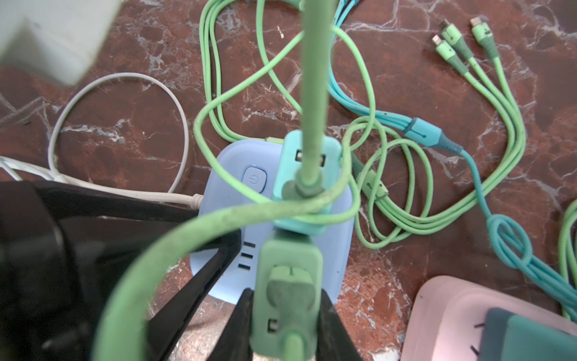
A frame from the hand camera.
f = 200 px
Starting a slow upward pan at the bottom of the picture, which would a viewer see before the other: the green plug located at 289,265 or the teal plug located at 330,150?
the green plug

Imagine walking toward the camera from a point far beyond both objects along its line of sight. Which would you reach first, the pink socket located at 462,312 or the green plug located at 289,265?
the pink socket

Would it be wrong to deny that the pink socket located at 462,312 is to the right of the green plug located at 289,265, from the camera's perspective?
yes

If a laser dot intended for the teal plug located at 330,150 fell on the pink socket located at 462,312, would the dot be off to the right or left of where it should be?
right

